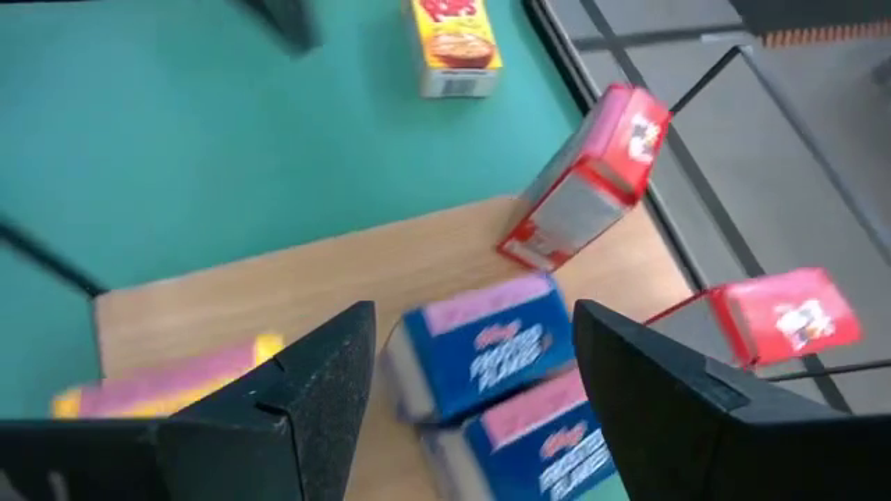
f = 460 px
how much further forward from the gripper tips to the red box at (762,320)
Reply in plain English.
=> The along-axis distance from the fingertips to the red box at (762,320) works out to 0.092m.
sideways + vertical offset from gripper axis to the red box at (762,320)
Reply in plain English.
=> To center the red box at (762,320) on the tool axis, the gripper moves 0.140m to the right and 0.052m down.
